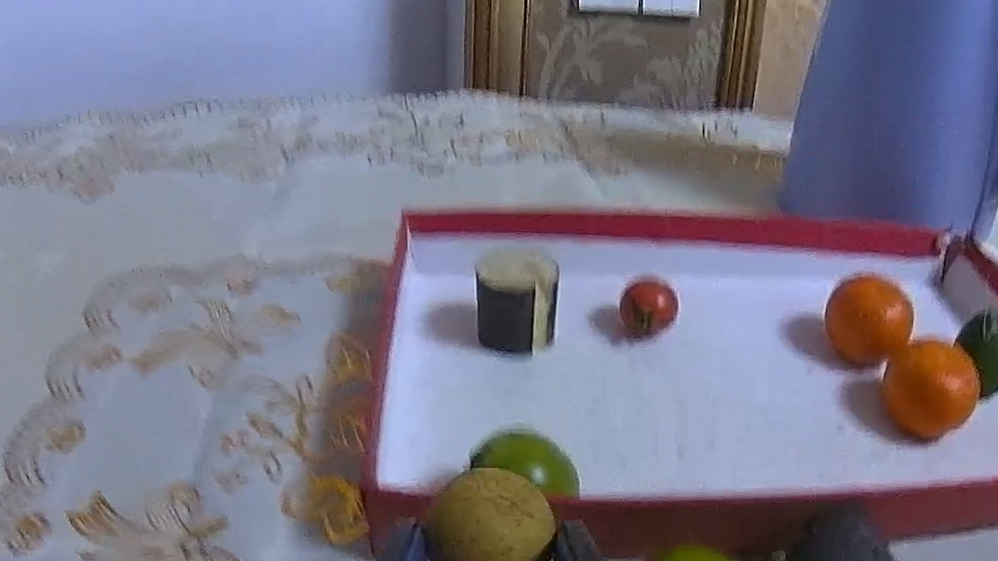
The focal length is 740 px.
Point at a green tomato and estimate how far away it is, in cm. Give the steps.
Location: (527, 447)
Opposite edges: (483, 442), (577, 477)
Size in the image = √((577 − 483)² + (477 − 442)²) = 100 px
Actual size ≈ 3.1 cm
Depth = focal length × actual size / size in the image = 740 × 3.1 / 100 = 22.9 cm
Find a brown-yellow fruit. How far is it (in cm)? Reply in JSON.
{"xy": [490, 523], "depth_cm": 13.8}
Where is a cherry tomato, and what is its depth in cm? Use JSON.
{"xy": [650, 303], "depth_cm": 31.6}
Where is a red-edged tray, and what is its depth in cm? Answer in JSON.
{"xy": [721, 429], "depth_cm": 28.1}
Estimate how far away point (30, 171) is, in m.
0.49
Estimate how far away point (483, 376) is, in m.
0.30
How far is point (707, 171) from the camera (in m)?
0.52
